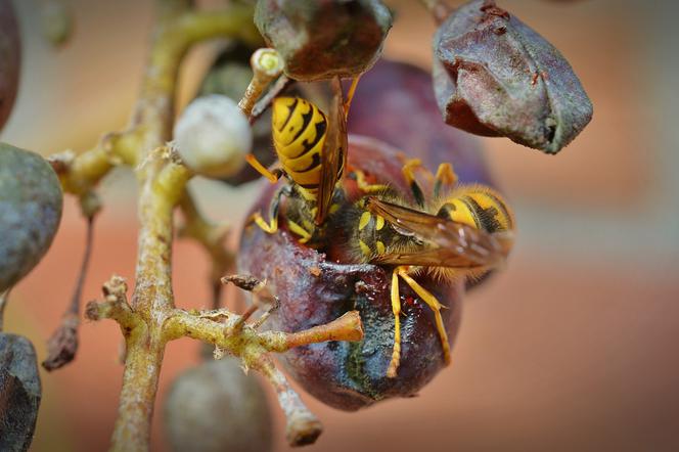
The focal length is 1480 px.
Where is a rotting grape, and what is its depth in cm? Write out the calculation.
Location: (343, 294)
Edges: (273, 187), (392, 396)
Size in pixels = √((392 - 273)² + (396 - 187)²) = 241 px
Physical size ≈ 1.8 cm
Distance from the camera = focal length × physical size / size in pixels = 1480 × 1.8 / 241 = 11.1 cm
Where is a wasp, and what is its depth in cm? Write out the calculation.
Location: (427, 235)
Edges: (346, 245), (513, 227)
Size in pixels = √((513 - 346)² + (245 - 227)²) = 168 px
Physical size ≈ 1.3 cm
Distance from the camera = focal length × physical size / size in pixels = 1480 × 1.3 / 168 = 11.5 cm
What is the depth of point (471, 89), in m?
0.11
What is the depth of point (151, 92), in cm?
13.4
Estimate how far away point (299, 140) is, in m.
0.11
